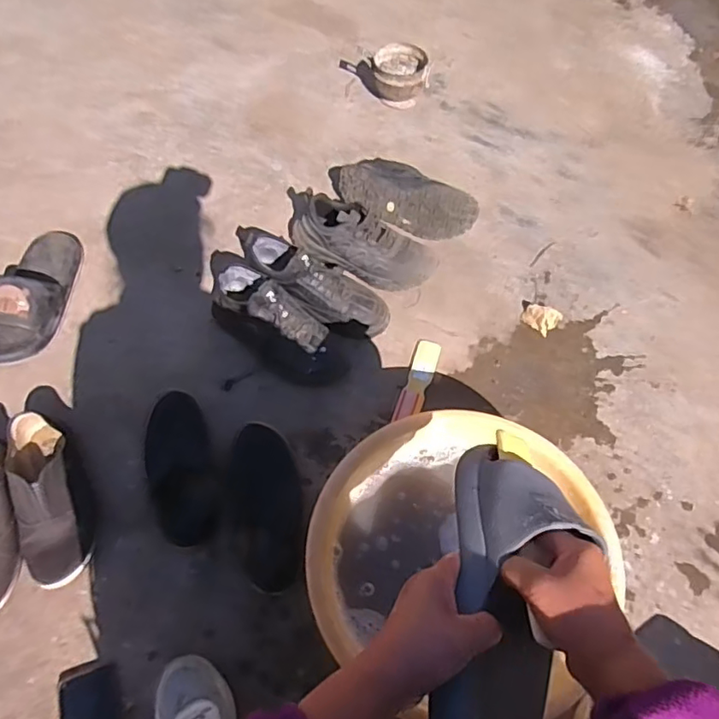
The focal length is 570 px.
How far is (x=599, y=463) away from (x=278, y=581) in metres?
0.57

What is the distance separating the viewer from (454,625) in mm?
392

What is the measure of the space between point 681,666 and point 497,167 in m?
1.09

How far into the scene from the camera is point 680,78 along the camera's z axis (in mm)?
1609

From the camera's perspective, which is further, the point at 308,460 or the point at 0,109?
the point at 0,109

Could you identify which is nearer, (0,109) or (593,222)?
(593,222)

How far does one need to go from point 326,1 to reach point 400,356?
1.24m

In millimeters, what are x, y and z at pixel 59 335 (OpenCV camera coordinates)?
(-558, -43, 1096)

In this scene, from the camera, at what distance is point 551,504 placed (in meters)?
0.47

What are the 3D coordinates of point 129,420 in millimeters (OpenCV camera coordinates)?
(-388, 104, 985)

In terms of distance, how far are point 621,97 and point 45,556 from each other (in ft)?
5.59

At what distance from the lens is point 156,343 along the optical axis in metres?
1.08

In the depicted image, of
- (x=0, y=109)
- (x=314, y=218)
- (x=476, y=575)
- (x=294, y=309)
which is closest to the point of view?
(x=476, y=575)

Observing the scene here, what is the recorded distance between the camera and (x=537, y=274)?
1189 mm

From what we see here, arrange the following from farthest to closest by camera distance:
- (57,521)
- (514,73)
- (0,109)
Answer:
(514,73) > (0,109) > (57,521)

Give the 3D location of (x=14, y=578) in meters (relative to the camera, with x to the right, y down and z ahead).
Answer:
(-0.497, 0.317, 0.840)

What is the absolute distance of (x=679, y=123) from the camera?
1495mm

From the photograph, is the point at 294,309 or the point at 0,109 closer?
the point at 294,309

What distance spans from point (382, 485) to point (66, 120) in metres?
1.18

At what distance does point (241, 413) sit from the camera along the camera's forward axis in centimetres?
98.8

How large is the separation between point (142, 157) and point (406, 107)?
667 millimetres

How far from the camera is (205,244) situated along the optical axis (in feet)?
3.96

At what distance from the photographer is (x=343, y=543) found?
0.82 meters
